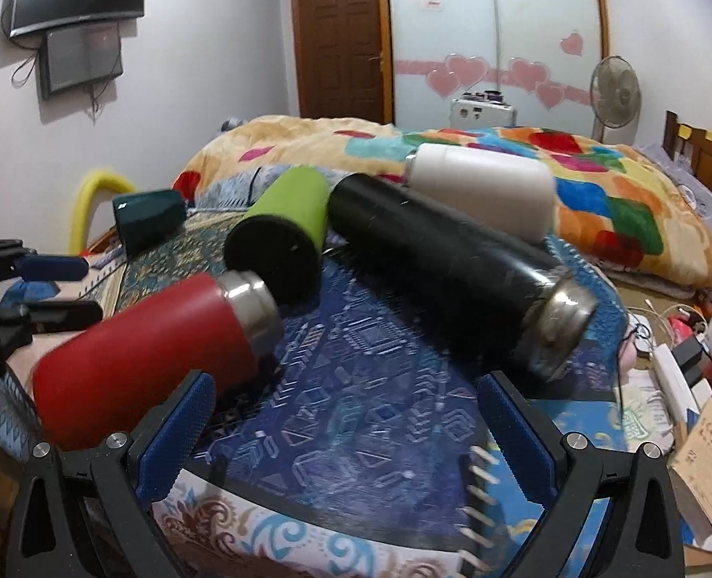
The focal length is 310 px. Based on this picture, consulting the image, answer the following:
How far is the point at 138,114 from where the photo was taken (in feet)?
3.449

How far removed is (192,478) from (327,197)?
0.242 m

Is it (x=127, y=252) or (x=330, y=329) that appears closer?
(x=330, y=329)

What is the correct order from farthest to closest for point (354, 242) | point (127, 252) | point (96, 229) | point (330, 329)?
point (96, 229) > point (127, 252) > point (354, 242) > point (330, 329)

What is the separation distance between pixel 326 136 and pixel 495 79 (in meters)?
1.643

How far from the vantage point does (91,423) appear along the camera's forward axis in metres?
0.085

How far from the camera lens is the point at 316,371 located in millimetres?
163

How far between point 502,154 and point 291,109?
9.346 feet

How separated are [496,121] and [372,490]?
1785 millimetres

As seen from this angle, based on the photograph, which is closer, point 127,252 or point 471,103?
point 127,252

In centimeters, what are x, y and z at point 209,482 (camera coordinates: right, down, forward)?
(-6.3, 8.5, 10.7)

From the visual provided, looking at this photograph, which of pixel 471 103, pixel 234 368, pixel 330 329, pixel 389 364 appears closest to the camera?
pixel 234 368

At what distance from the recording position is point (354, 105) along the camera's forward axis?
7.859 ft

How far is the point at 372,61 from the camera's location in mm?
2109

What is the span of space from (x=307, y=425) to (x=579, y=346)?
6.80 inches

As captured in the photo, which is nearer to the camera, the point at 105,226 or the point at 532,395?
the point at 532,395

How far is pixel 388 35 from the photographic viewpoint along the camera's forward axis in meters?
1.512

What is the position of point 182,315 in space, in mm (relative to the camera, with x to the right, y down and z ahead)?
(-73, 11, 118)

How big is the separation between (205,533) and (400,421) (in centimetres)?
10.3

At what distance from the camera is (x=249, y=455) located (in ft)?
0.395

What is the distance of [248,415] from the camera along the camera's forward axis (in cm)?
13.9

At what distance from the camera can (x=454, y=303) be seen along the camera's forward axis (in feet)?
0.531

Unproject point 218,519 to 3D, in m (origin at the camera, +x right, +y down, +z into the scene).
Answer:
(-0.055, 0.095, 0.093)
